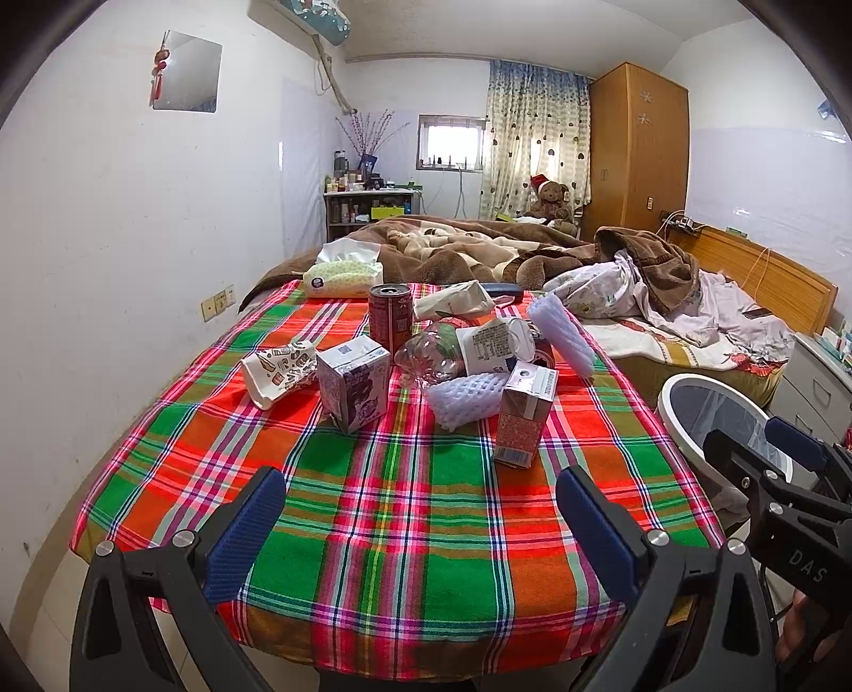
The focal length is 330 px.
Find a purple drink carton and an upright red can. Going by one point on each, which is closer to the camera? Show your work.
Purple drink carton: at (354, 392), depth ~ 25.8 cm
Upright red can: at (390, 316), depth ~ 35.1 cm
Compare the depths: 25.8 < 35.1
Closer to the camera: purple drink carton
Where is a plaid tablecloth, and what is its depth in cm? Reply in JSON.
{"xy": [404, 511], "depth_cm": 21.4}
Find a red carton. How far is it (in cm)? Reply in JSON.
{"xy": [521, 421], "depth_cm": 23.0}
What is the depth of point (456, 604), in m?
0.154
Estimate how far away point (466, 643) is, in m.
0.136
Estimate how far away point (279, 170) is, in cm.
152.7
